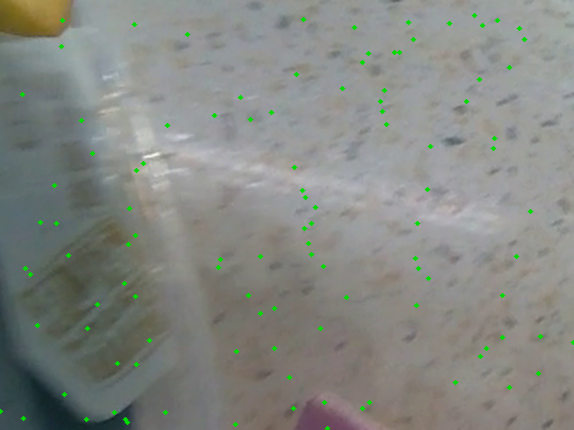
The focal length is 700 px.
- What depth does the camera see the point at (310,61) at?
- Somewhere near 6.3 inches.
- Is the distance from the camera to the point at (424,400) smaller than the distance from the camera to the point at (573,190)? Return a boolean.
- true
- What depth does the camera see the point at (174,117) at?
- The depth is 5.8 inches.
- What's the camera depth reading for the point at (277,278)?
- The camera is 5.6 inches from the point at (277,278).
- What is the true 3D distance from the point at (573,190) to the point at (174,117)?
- Roughly 4.0 inches in a straight line.
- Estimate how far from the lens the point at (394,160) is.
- I'd estimate 6.3 inches.
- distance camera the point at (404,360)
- It's about 5.7 inches away.
